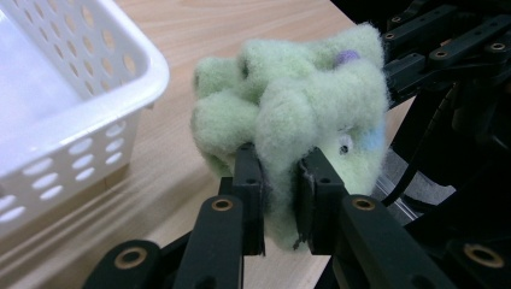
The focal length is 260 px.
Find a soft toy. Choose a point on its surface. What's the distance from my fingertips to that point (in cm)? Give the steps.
Where the fingertips would meet: at (279, 159), depth ≈ 11.2 cm
Soft toy: at (293, 98), depth ≈ 8.1 cm
Ahead = object depth - fingertip depth = 8.1 - 11.2 = -3.1 cm
Right of the fingertips ≈ 0.1 cm
Down from the fingertips ≈ -2.1 cm
Total distance = √(ahead² + right² + down²) = √((-3.1)² + 0.1² + (-2.1)²) = 3.7 cm
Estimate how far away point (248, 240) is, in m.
0.077
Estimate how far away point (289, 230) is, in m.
0.092
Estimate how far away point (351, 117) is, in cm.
9.2
